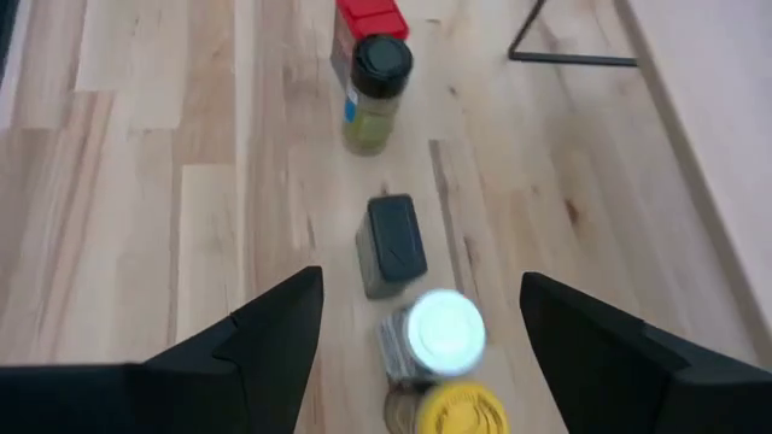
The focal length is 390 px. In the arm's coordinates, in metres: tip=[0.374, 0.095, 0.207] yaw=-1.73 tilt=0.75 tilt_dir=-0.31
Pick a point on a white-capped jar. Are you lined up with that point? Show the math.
White-capped jar: pixel (440, 335)
Going straight down, the gripper lands at: (361, 344)
Error right in the image ≈ 0.036 m
Error up in the image ≈ -0.002 m
Image right, in the arm's axes = (cos(yaw), sin(yaw)) = (cos(-1.73), sin(-1.73)) = (-0.159, -0.987)
Image up, in the arm's axes = (-sin(yaw), cos(yaw)) = (0.987, -0.159)
Move = error right × image right + error up × image up = 0.036 × (-0.159, -0.987) + (-0.002) × (0.987, -0.159) = (-0.008, -0.035) m
Target = tip + move = (0.374, 0.095) + (-0.008, -0.035) = (0.366, 0.060) m
Distance to move = √((-0.008)² + (-0.035)²) = 0.036 m
Lined up (within 0.02 m)? 0.036 ≥ 0.02, so no
